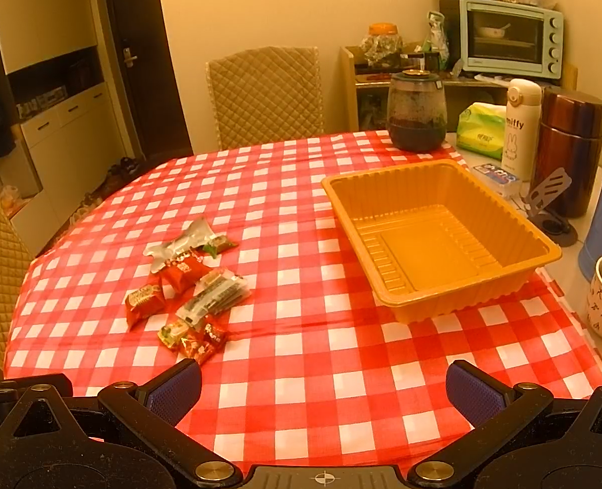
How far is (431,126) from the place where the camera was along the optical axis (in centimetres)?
69.5

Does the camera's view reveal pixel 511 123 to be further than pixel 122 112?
No

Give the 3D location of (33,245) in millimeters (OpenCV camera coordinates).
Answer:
(-1715, -29, 1956)

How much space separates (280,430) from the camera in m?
0.29

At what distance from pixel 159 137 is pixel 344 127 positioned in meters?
2.32

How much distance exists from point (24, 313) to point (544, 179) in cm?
86.6

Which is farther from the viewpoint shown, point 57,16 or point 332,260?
point 57,16

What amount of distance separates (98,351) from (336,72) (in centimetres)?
144.4

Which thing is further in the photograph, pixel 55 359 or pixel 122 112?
pixel 122 112

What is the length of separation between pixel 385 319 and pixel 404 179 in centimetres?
24.4

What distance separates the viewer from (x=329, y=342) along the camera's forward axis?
368mm

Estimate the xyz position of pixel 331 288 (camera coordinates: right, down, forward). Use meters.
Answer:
(0.035, 0.051, 0.436)

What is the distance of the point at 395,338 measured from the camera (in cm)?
35.8

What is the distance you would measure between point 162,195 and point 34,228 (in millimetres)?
1901

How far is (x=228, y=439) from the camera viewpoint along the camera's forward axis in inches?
11.46

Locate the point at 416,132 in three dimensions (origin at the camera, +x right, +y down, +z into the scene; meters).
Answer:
(0.228, -0.228, 0.703)

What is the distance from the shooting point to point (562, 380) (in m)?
0.28

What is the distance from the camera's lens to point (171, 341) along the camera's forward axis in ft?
1.26

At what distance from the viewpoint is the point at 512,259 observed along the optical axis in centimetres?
39.9

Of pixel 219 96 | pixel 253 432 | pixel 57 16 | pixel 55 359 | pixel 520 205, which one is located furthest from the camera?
pixel 57 16

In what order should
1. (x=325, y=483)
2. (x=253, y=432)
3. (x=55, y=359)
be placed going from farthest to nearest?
(x=55, y=359) → (x=253, y=432) → (x=325, y=483)

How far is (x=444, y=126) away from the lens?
2.323 ft

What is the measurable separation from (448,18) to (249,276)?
4.352 feet
